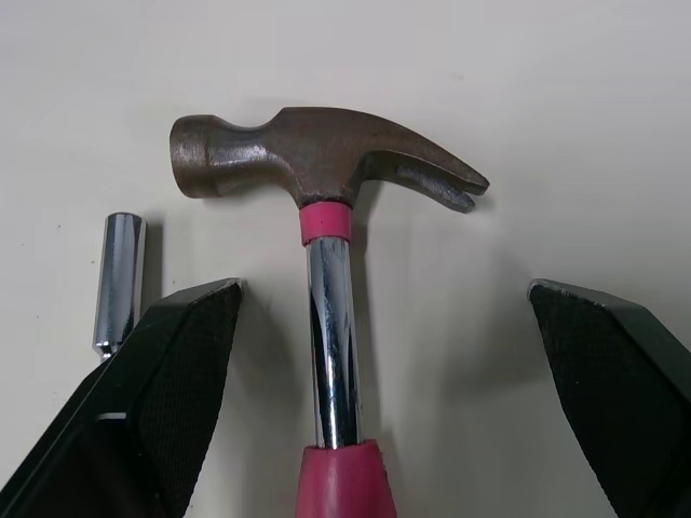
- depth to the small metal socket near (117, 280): 4 inches
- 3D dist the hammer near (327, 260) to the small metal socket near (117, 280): 2 inches
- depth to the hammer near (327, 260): 4 inches
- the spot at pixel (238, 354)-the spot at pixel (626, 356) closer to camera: the spot at pixel (626, 356)
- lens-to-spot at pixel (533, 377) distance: 4 inches
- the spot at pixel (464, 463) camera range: 4 inches
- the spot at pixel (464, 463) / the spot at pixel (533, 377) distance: 1 inch
